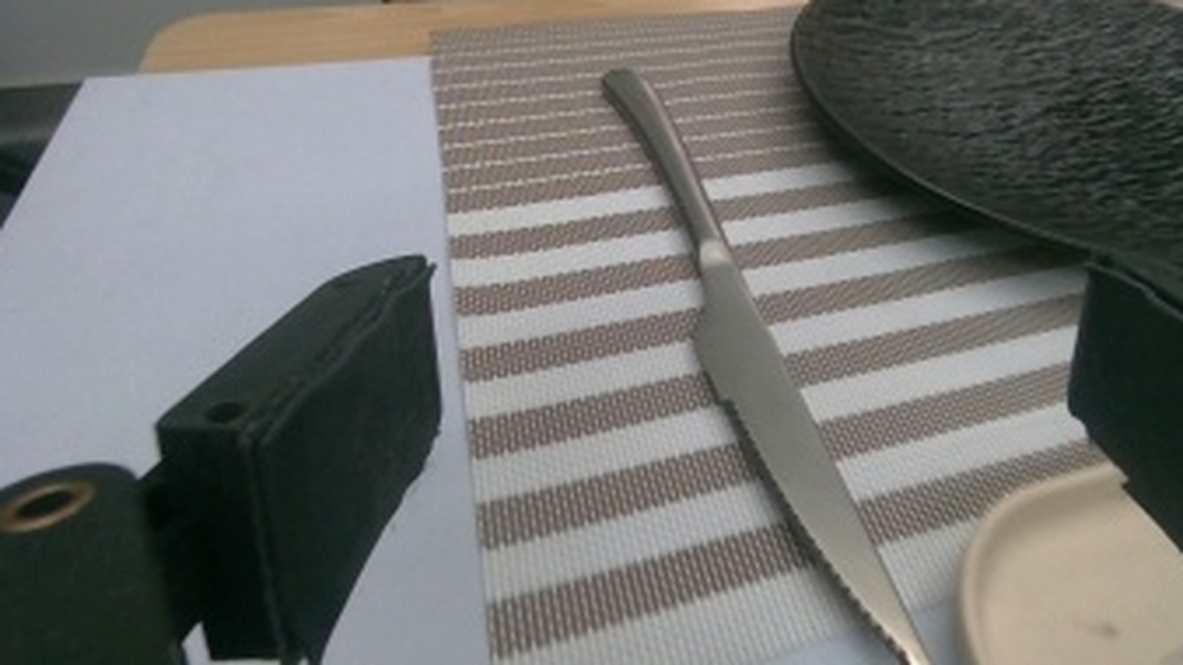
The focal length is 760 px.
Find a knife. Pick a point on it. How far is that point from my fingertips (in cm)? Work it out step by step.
Where the fingertips would meet: pixel (742, 293), depth ~ 11.4 cm
Knife: pixel (729, 334), depth ~ 20.9 cm
Ahead = object depth - fingertip depth = 20.9 - 11.4 = 9.5 cm
Right of the fingertips ~ 0.5 cm
Down from the fingertips ~ 1.7 cm
Distance = sqrt(ahead**2 + right**2 + down**2) = sqrt(9.5**2 + 0.5**2 + 1.7**2) = 9.7 cm
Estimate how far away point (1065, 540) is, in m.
0.169
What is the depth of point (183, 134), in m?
0.263
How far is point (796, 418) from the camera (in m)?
0.188
